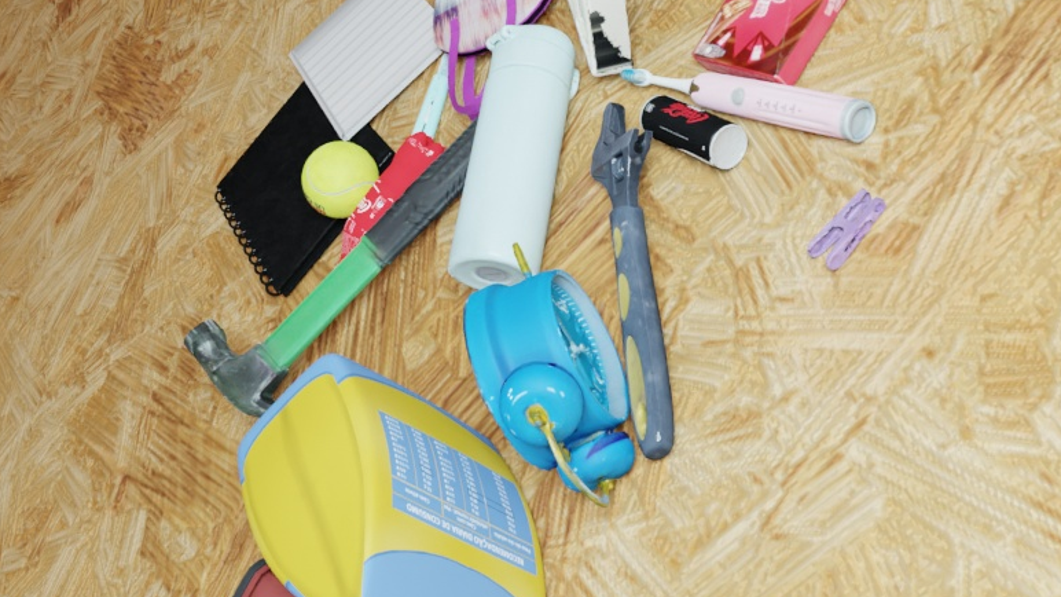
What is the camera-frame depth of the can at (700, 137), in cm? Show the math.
Opposite edges: (643, 107), (744, 154)
Physical span parallel to the image plane ≈ 7.5 cm
Span in pixels = sqrt((744 - 643)^2 + (154 - 107)^2) = 111 px
Focal length ≈ 1260 px
Depth = focal length * physical span / span in pixels = 1260 * 7.5 / 111 = 85.1 cm
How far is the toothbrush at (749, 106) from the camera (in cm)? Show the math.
Opposite edges: (621, 72), (875, 124)
Physical span parallel to the image plane ≈ 17.3 cm
Span in pixels = sqrt((875 - 621)^2 + (124 - 72)^2) = 259 px
Depth = focal length * physical span / span in pixels = 1260 * 17.3 / 259 = 84.2 cm
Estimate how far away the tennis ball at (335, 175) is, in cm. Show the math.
Opposite edges: (359, 145), (314, 208)
Physical span parallel to the image plane ≈ 6.7 cm
Span in pixels = sqrt((359 - 314)^2 + (208 - 145)^2) = 77 px
Depth = focal length * physical span / span in pixels = 1260 * 6.7 / 77 = 109.6 cm
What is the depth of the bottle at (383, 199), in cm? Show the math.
Opposite edges: (442, 146), (340, 257)
Physical span parallel to the image plane ≈ 12.5 cm
Span in pixels = sqrt((442 - 340)^2 + (257 - 146)^2) = 151 px
Depth = focal length * physical span / span in pixels = 1260 * 12.5 / 151 = 104.3 cm
